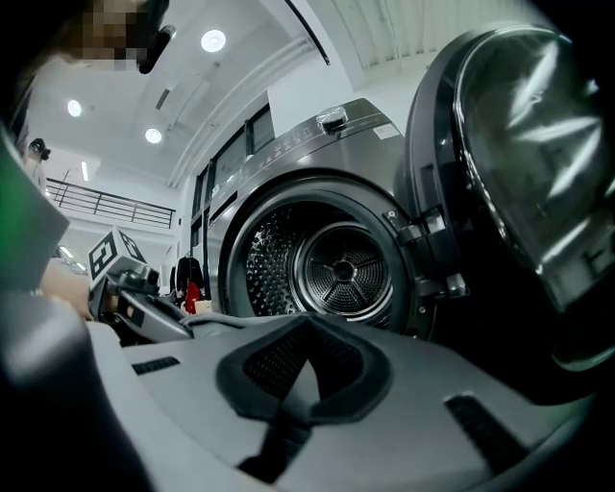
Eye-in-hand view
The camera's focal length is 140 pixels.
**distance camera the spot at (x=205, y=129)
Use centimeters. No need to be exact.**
It's 266 centimeters away.

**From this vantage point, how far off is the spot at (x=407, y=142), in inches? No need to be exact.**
Its depth is about 5 inches.

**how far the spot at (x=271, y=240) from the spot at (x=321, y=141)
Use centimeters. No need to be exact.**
roughly 50 centimeters

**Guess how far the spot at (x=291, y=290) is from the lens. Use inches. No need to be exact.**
29 inches, roughly.

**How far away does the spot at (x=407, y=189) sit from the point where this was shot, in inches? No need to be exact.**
That's 6 inches.

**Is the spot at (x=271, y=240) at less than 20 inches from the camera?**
no

